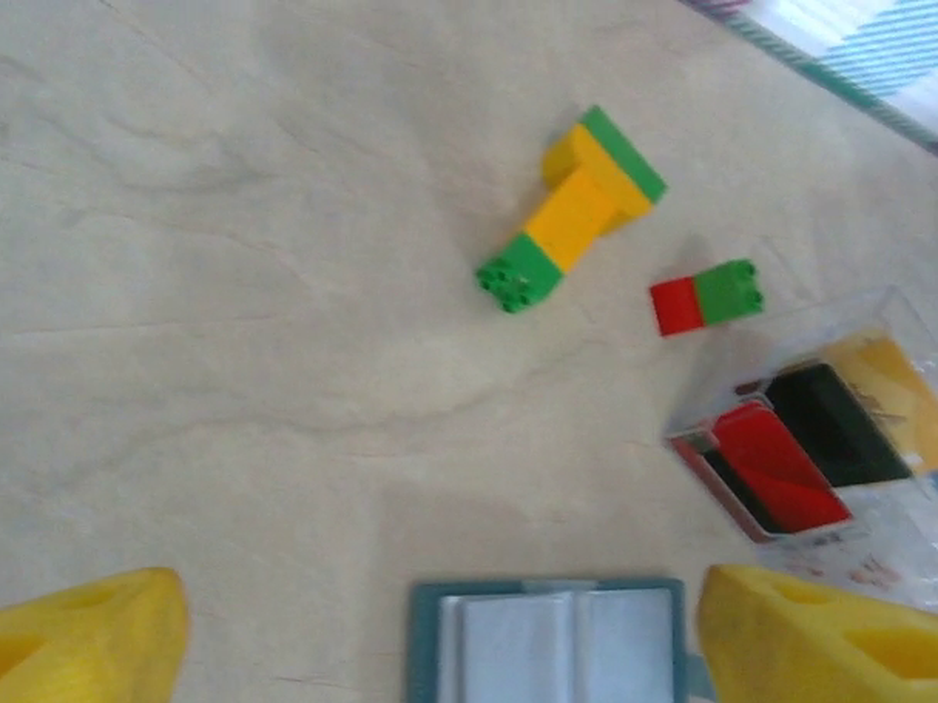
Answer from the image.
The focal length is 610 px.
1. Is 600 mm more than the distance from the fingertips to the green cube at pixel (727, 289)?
Yes.
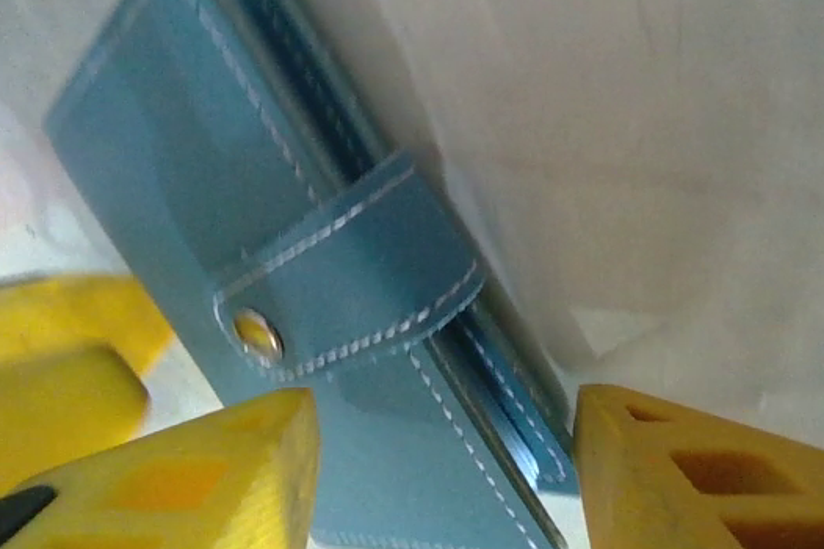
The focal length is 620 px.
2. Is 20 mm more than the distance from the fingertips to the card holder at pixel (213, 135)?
No.
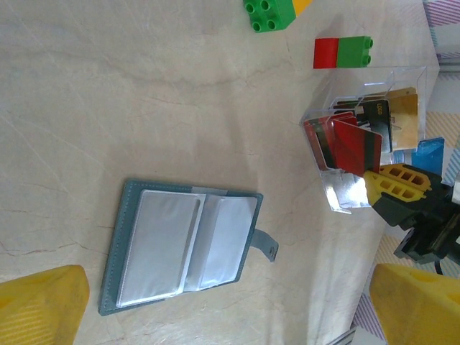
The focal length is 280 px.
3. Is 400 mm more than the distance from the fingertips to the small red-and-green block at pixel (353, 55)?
Yes.
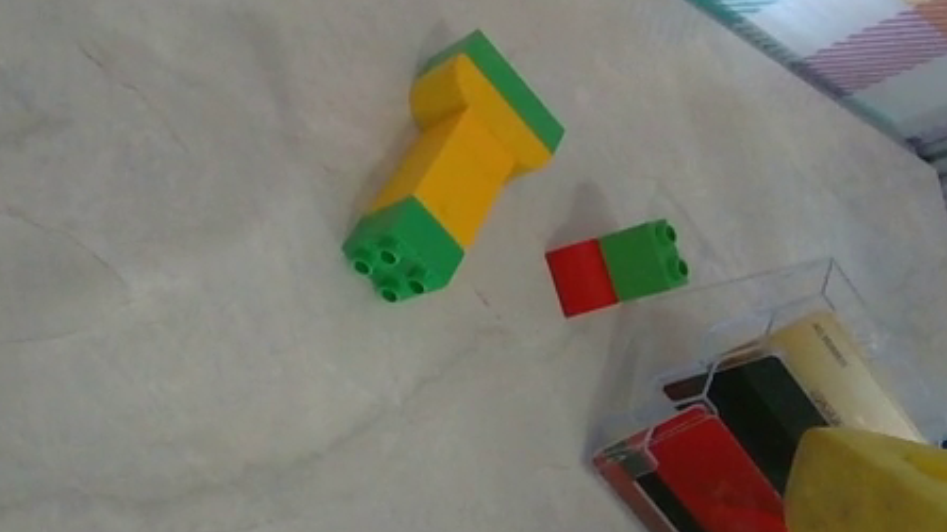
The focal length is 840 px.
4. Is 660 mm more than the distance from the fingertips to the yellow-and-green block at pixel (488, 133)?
Yes.
